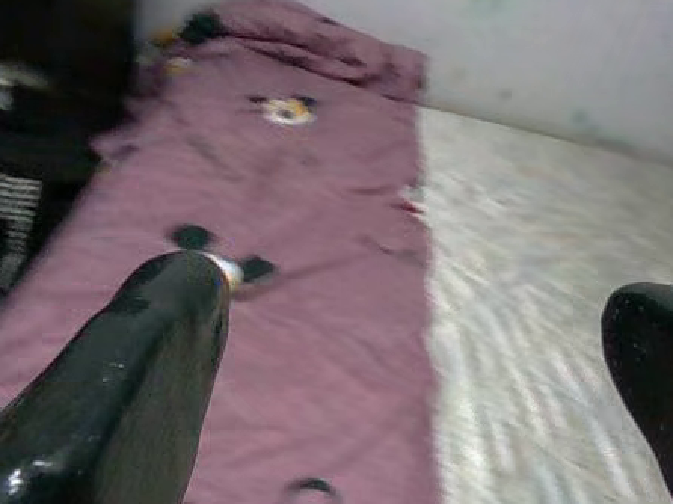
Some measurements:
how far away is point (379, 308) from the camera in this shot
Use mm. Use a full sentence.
The range from the camera to point (379, 308) is 674 mm.
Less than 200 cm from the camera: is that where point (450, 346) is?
yes
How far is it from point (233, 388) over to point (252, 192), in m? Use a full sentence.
Taking depth into account, point (233, 388) and point (252, 192) are 0.344 m apart.
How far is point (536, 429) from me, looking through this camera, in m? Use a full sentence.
Point (536, 429) has a depth from the camera of 0.592 m.
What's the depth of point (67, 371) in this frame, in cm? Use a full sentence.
Measured from the camera, point (67, 371) is 6.7 cm away.
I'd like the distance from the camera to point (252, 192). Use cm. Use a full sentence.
The distance between the lens and point (252, 192) is 82.3 cm.
